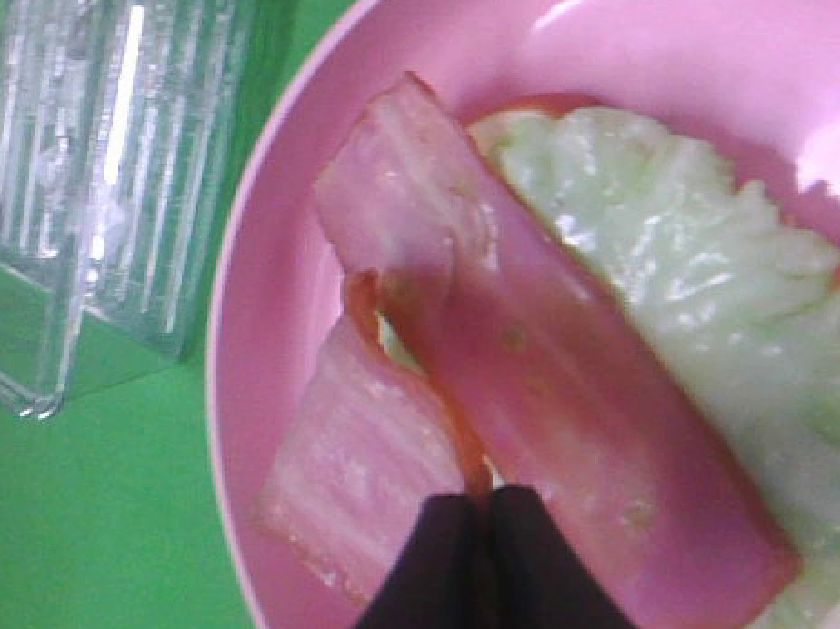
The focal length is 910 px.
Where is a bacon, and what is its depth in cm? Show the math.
Position in the image: (530, 349)
Edge pixels: (357, 125), (740, 625)
Span in the image = √((740 - 357)² + (625 - 125)²) = 630 px
True span ≈ 12.5 cm
Distance = focal length · true span / span in the image = 910 · 12.5 / 630 = 18.1 cm
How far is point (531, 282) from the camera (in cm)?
17.6
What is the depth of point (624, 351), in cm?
16.8
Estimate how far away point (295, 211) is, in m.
0.224
